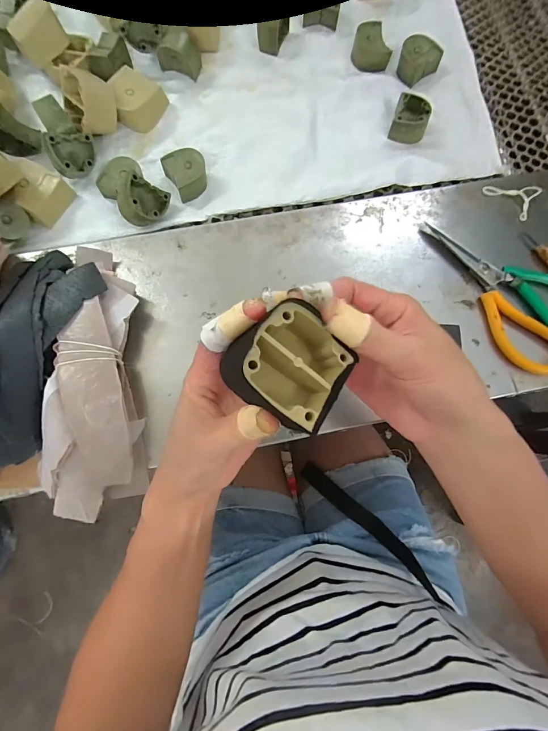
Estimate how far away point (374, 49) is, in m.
0.41
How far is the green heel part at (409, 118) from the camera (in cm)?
40.1
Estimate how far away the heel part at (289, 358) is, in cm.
19.2
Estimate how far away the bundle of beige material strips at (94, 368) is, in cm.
30.5
